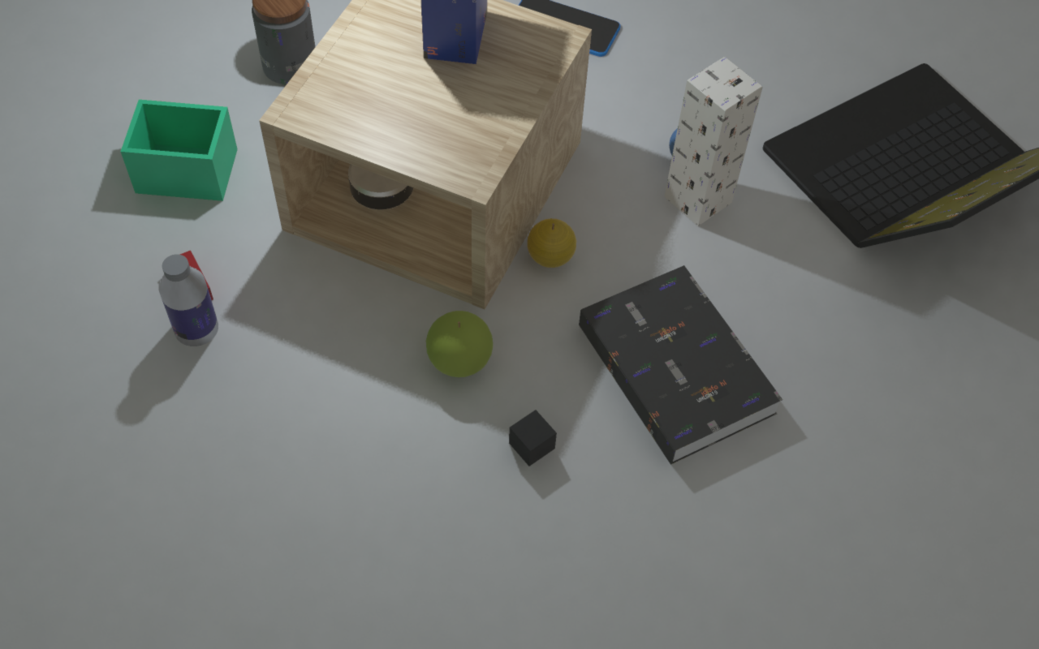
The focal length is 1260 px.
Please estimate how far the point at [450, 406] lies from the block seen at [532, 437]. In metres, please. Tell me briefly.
Straight line: 0.12 m.
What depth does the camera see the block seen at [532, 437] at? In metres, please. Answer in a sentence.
It's about 1.46 m away.
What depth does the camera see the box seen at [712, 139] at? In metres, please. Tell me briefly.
Approximately 1.55 m.
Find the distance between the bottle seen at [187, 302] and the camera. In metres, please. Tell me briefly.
Maybe 1.48 m.
